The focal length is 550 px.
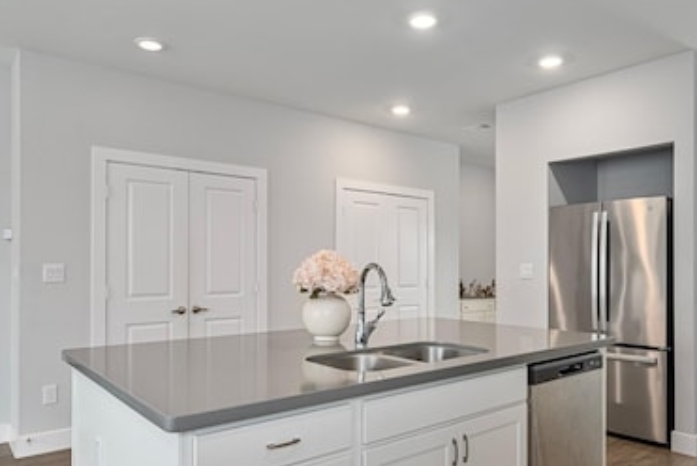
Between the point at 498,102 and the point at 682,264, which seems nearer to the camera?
the point at 682,264

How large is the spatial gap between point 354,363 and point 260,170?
3.00 metres

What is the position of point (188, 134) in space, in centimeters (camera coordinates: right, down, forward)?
(-128, -79, 457)

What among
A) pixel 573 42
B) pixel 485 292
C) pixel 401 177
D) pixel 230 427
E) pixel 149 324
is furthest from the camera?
pixel 485 292

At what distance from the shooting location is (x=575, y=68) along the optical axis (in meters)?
4.02

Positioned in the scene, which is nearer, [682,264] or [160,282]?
[682,264]

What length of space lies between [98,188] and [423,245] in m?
3.38

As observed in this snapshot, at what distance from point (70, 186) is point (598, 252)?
3834mm

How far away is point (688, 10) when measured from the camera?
121 inches

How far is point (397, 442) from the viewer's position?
5.78 ft

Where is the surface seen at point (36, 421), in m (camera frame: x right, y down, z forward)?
(-2.10, 1.28, 3.77)

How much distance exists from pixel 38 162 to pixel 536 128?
3756 millimetres

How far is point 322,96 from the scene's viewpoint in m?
4.84

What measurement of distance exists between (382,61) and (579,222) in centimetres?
191

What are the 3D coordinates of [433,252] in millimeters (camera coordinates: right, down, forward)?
(960, 232, 6214)

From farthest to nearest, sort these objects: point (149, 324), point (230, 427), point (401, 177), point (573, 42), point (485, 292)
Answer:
point (485, 292) > point (401, 177) > point (149, 324) > point (573, 42) > point (230, 427)

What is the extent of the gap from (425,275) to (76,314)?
139 inches

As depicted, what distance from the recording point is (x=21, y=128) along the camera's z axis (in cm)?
385

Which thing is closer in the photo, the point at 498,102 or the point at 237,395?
the point at 237,395

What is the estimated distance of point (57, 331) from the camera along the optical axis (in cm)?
388

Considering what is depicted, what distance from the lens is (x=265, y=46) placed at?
373 centimetres

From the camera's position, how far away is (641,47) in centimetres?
361

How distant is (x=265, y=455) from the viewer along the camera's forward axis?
1.46 metres
